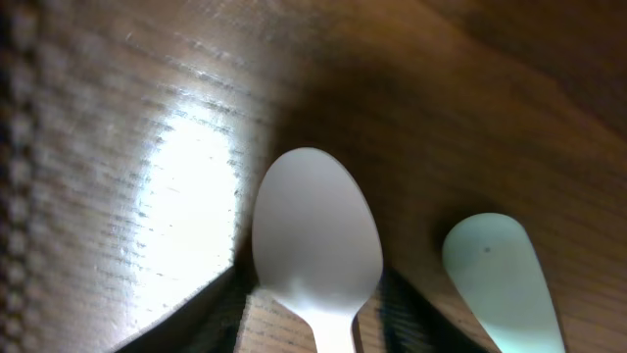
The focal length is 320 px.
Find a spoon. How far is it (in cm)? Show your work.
Location: (316, 245)
Opposite edges: (253, 250), (380, 250)
Apparent size = 380 − 253 = 127 px
True size ≈ 3.4 cm
Depth = focal length × true size / apparent size = 320 × 3.4 / 127 = 8.6 cm
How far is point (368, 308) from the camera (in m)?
0.10
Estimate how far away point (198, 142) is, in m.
0.08
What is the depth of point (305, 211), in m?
0.08
